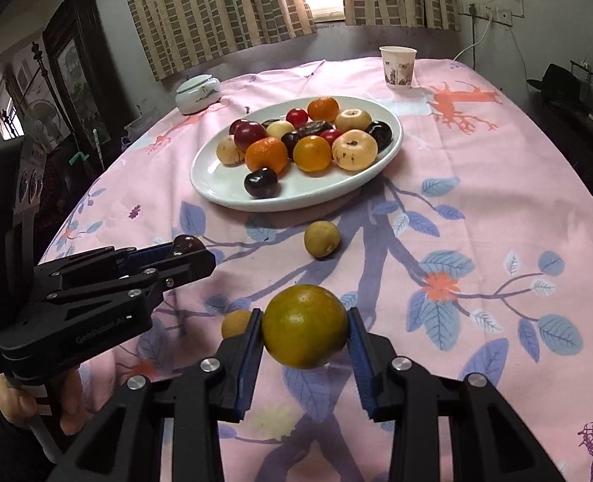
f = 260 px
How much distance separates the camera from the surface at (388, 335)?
0.148 m.

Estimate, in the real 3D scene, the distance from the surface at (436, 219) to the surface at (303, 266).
0.120 m.

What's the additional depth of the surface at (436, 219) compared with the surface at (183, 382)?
0.132 m.

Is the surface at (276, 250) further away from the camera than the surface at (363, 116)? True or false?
False.

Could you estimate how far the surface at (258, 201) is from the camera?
0.209 m.

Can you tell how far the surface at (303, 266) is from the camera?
0.201 m.

